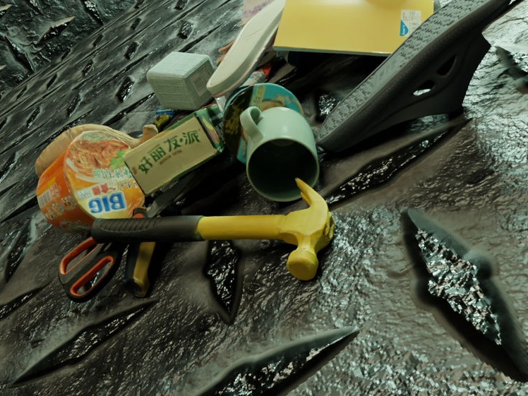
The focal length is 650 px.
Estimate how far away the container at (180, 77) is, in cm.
123.5
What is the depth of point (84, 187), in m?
0.957
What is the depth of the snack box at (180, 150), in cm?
91.0
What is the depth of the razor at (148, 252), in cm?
83.9
